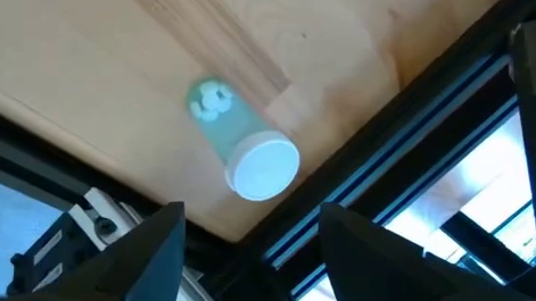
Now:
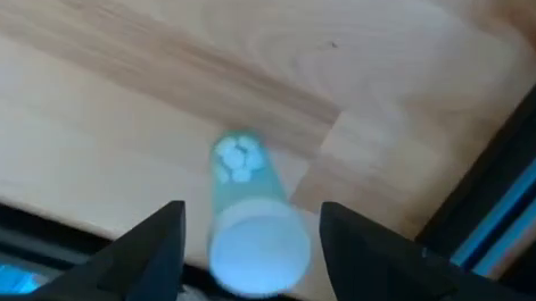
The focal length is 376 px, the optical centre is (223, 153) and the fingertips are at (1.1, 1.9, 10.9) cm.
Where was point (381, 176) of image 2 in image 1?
[294, 138]
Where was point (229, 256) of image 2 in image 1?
[248, 174]
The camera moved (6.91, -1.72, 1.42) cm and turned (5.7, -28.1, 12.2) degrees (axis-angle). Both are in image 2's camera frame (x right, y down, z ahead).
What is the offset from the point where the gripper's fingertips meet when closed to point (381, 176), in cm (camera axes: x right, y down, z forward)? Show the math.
Match in image 1: (294, 138)
Lens distortion: small
Corrected for the turn = (294, 138) rotated by (-5.7, 28.1, -12.2) degrees = (521, 135)
Parallax in x = 521 - 381 = 140 px
Pixels from centre = 521 - 223 = 298 px
Depth = (focal length * move right - pixels from centre * move ahead) / parallax = (376 * 6.91 - 298 * 1.42) / 140 = (2598.16 - 423.16) / 140 = 2175 / 140 = 15.5 cm
Right of the camera = (x - centre x) * depth / focal length = (381 - 223) * 15.5 / 376 = 6.5 cm
Down from the camera = (y - centre y) * depth / focal length = (176 - 153) * 15.5 / 376 = 0.9 cm
From the fingertips = (right, down, depth) - fingertips = (6.5, 0.9, 15.5) - (1.1, 1.9, 10.9) = (5.4, -1.0, 4.6) cm
Between the fingers? no
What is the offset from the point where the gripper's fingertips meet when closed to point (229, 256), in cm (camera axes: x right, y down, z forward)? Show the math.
Match in image 1: (248, 174)
Lens distortion: small
Corrected for the turn = (248, 174) rotated by (-5.7, 28.1, -12.2) degrees = (467, 190)
Parallax in x = 467 - 229 = 238 px
Pixels from centre = 467 - 223 = 244 px
Depth = (focal length * move right - pixels from centre * move ahead) / parallax = (376 * 6.91 - 244 * 1.42) / 238 = (2598.16 - 346.48) / 238 = 2251.68 / 238 = 9.5 cm
Right of the camera = (x - centre x) * depth / focal length = (229 - 223) * 9.5 / 376 = 0.2 cm
Down from the camera = (y - centre y) * depth / focal length = (256 - 153) * 9.5 / 376 = 2.6 cm
From the fingertips = (right, down, depth) - fingertips = (0.2, 2.6, 9.5) - (1.1, 1.9, 10.9) = (-0.9, 0.7, -1.4) cm
Between the fingers? yes
